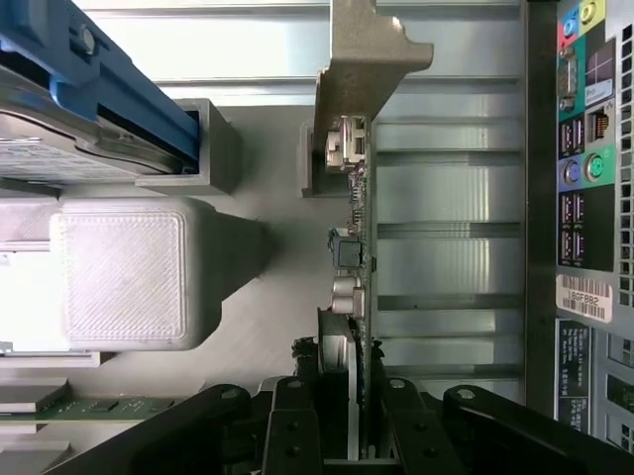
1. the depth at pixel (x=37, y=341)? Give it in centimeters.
20
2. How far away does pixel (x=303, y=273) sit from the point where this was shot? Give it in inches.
8
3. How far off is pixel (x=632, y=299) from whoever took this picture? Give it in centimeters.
15
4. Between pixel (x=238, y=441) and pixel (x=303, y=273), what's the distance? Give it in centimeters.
12
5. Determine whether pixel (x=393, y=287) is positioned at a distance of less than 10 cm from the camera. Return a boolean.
False
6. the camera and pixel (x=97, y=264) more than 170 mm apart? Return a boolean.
False
